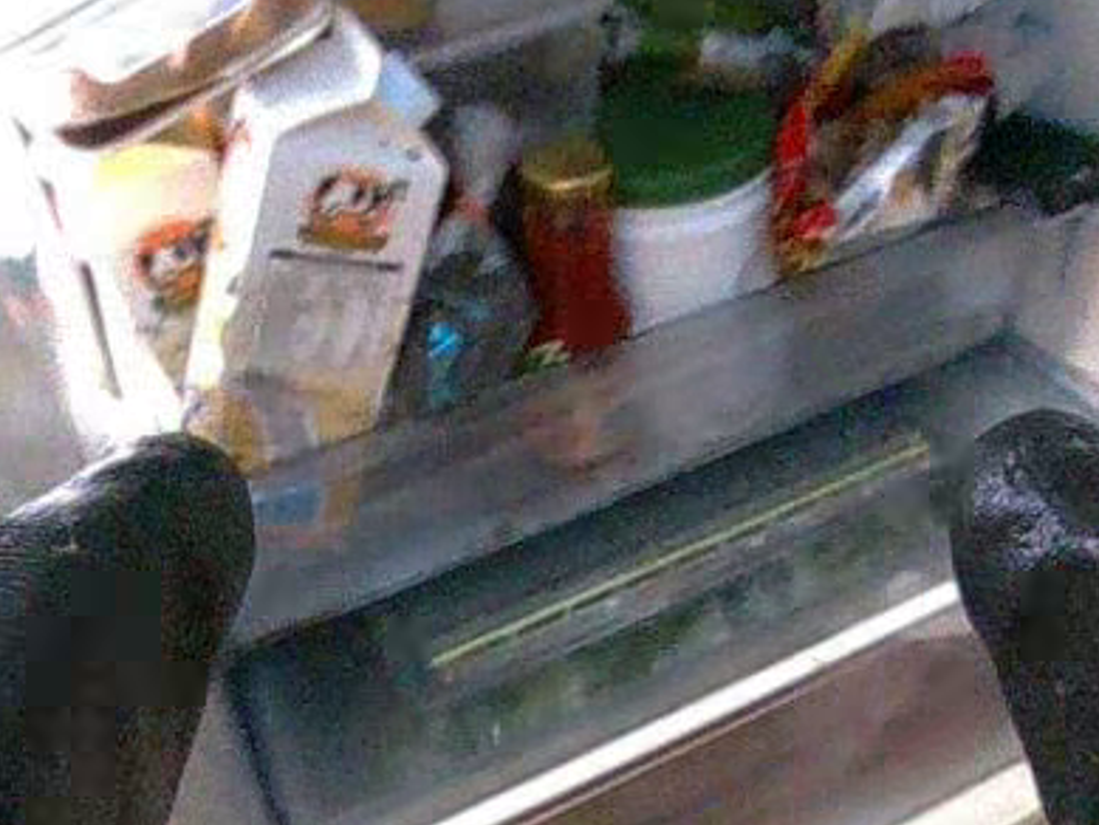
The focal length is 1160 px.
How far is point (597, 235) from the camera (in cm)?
49.5
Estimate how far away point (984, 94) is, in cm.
51.1
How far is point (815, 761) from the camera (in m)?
0.596
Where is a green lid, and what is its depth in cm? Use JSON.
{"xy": [682, 145], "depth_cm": 50.2}
